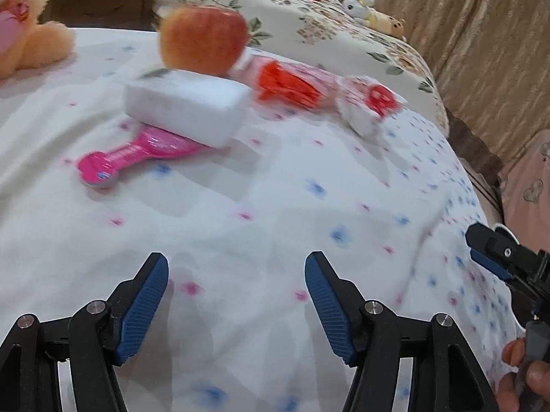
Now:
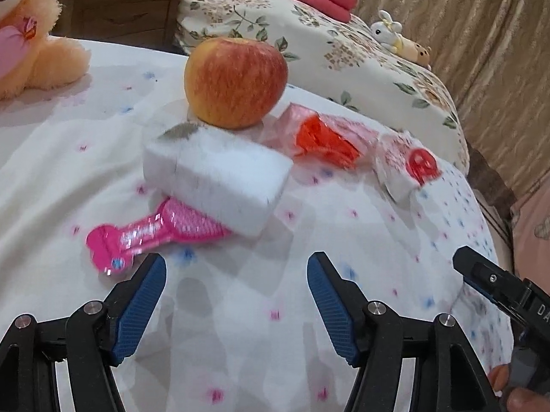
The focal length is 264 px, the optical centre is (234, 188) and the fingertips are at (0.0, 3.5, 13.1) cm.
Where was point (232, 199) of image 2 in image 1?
[198, 114]
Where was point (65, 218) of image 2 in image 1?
[57, 155]
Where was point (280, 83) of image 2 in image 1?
[241, 37]
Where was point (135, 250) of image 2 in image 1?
[119, 165]
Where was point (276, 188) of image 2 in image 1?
[234, 99]
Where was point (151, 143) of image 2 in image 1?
[130, 81]
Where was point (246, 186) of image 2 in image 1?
[209, 99]
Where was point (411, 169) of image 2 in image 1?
[370, 104]
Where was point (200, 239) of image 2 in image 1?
[174, 154]
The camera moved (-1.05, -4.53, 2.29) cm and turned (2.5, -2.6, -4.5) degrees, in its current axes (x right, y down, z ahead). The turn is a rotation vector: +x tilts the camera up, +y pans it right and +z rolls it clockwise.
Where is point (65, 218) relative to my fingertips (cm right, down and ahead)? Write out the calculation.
Same point in image 1: (57, 155)
Lens distortion: too large to triangulate
Estimated depth ~ 13.7 cm
Right of the camera ~ -10.4 cm
Down from the camera ~ 1.8 cm
From the fingertips = (right, down, depth) - fingertips = (-10.4, 1.8, 13.7) - (0.0, 3.5, 13.1) = (-10.4, -1.7, 0.6) cm
Between the fingers? no
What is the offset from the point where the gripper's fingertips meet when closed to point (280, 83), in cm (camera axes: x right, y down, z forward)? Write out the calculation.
Same point in image 1: (241, 37)
Lens distortion: too large to triangulate
Estimated depth ~ 19.9 cm
Right of the camera ~ 3.7 cm
Down from the camera ~ -8.5 cm
From the fingertips = (right, down, depth) - fingertips = (3.7, -8.5, 19.9) - (0.0, 3.5, 13.1) = (3.7, -12.0, 6.8) cm
Between the fingers? no
